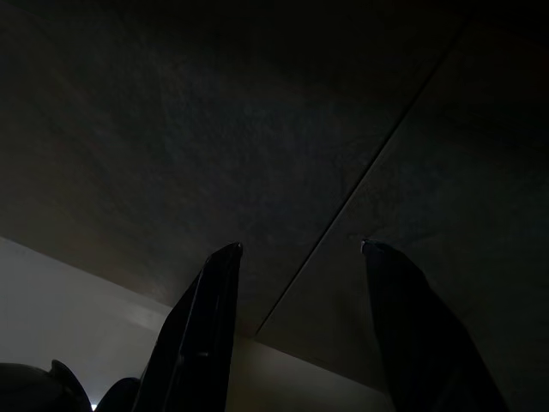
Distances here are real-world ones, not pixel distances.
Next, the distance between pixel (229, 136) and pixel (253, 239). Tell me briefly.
As the crow flies, pixel (229, 136) to pixel (253, 239) is 120 millimetres.
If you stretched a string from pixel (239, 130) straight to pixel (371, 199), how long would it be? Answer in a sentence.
The actual distance between pixel (239, 130) and pixel (371, 199) is close to 77 millimetres.
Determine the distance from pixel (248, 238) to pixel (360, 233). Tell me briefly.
The distance separating pixel (248, 238) and pixel (360, 233) is roughly 105 millimetres.
